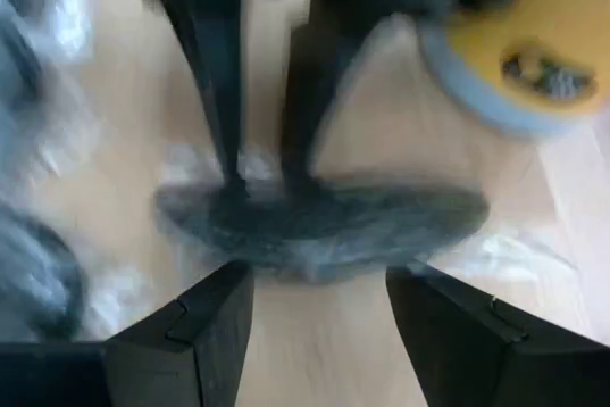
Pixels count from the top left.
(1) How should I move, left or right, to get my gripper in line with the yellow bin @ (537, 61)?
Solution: Right
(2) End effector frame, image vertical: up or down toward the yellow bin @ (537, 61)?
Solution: Up
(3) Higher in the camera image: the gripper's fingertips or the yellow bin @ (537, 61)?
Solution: The yellow bin @ (537, 61)
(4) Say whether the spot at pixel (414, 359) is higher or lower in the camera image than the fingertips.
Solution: Lower
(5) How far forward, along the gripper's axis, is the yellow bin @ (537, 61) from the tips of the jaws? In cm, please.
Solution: 8.1 centimeters
